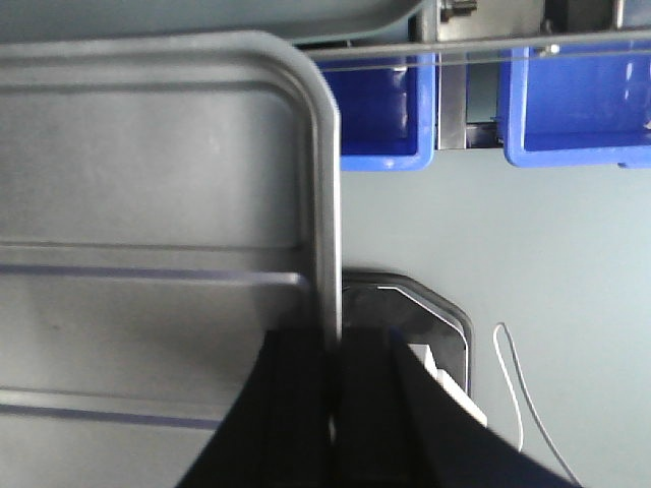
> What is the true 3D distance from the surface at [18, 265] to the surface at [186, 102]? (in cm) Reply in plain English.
As the crow flies, the surface at [18, 265] to the surface at [186, 102] is 6.5 centimetres.
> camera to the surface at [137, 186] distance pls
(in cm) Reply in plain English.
Looking through the camera, the surface at [137, 186] is about 11.6 centimetres away.
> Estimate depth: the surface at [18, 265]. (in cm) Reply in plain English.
The camera sees the surface at [18, 265] at a depth of 13.3 centimetres.
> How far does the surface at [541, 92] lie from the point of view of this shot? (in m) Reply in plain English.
The range from the camera to the surface at [541, 92] is 0.725 metres.
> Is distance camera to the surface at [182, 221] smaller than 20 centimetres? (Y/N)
Y
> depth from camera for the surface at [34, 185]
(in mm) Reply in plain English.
The depth of the surface at [34, 185] is 126 millimetres.
